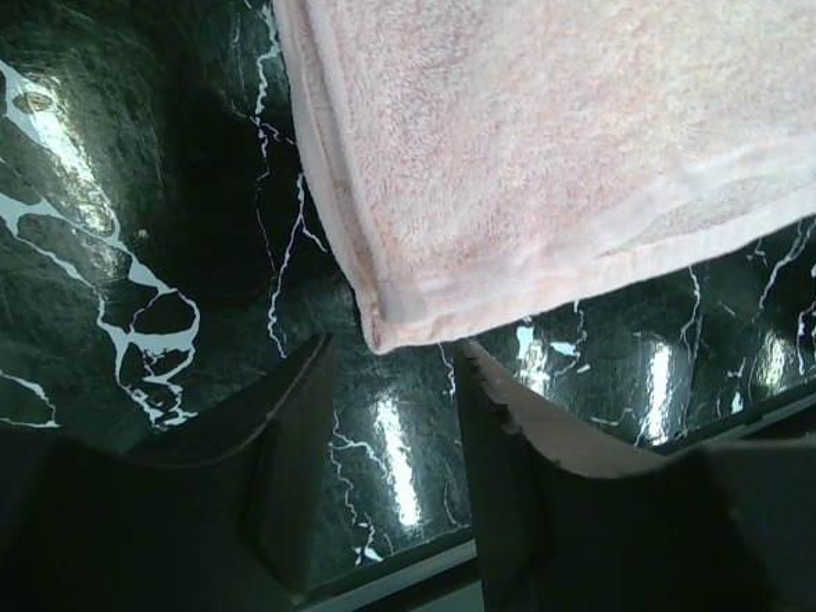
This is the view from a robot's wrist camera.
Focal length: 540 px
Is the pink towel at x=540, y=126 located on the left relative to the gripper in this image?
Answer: No.
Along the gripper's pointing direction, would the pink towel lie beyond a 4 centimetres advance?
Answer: Yes.
